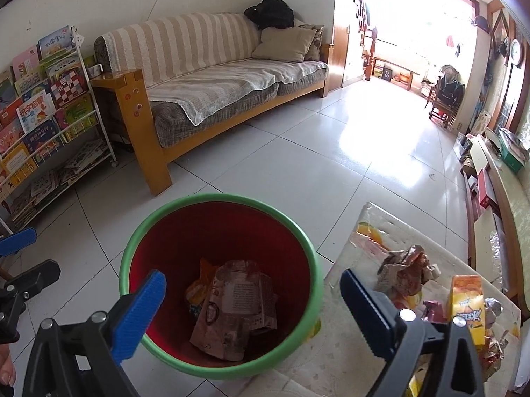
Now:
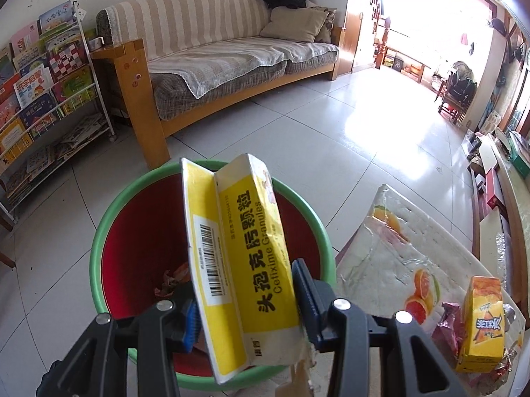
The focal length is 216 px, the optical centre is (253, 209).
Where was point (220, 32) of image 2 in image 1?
[213, 57]
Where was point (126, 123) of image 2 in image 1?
[127, 149]
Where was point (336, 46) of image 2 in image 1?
[325, 63]
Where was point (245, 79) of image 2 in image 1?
[240, 104]
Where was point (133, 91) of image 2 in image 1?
[135, 121]
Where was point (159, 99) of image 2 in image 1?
[160, 128]
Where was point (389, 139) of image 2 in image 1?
[381, 151]
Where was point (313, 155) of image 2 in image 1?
[307, 174]
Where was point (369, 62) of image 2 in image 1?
[359, 74]
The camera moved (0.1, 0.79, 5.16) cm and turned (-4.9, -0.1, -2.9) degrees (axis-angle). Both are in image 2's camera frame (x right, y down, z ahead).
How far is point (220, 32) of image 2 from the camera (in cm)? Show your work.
In image 1: (213, 57)
Lens distortion: too large to triangulate
Estimated depth ≈ 115.4 cm
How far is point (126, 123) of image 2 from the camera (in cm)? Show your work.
In image 1: (127, 149)
Lens distortion: too large to triangulate
Estimated depth ≈ 115.6 cm
